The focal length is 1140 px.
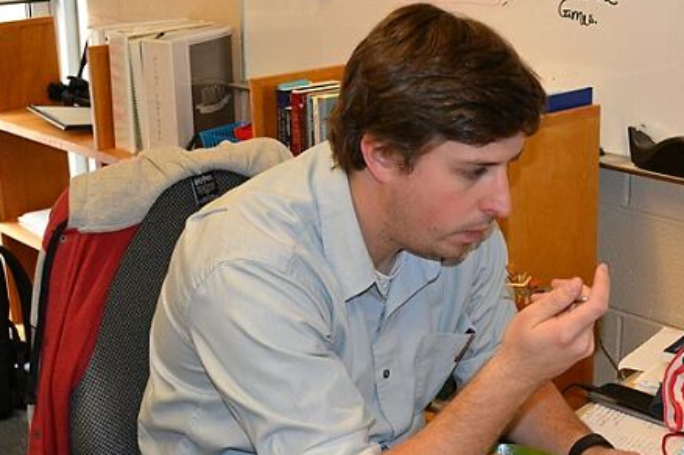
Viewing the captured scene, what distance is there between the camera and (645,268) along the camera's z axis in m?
2.19

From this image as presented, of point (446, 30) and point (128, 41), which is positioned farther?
point (128, 41)

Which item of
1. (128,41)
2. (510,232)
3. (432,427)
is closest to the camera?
(432,427)

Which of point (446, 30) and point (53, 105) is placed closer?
point (446, 30)

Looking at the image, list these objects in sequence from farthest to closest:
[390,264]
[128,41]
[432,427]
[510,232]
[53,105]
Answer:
[53,105]
[128,41]
[510,232]
[390,264]
[432,427]

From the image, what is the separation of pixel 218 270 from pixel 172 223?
9.6 inches

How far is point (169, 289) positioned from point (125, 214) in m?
0.16

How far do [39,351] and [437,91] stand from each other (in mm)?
680

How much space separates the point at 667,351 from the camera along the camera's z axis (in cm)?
184

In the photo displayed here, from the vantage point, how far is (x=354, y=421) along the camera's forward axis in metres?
1.30

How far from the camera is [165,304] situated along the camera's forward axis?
1.44m

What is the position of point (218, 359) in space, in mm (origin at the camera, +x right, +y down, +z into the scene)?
(-144, 154, 1346)

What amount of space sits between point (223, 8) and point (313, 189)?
5.63 ft

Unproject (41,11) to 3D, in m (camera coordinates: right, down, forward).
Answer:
(-0.98, -0.70, 3.80)

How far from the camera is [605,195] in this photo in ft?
7.32

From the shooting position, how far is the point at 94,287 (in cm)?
156

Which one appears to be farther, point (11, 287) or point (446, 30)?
point (11, 287)

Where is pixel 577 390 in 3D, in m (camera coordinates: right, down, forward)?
(0.45, 0.31, 2.18)

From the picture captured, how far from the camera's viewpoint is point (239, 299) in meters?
1.33

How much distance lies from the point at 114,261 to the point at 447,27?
0.56 metres

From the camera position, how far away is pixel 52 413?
1.57m

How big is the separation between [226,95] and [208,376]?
169 centimetres

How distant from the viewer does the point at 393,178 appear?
1382 mm
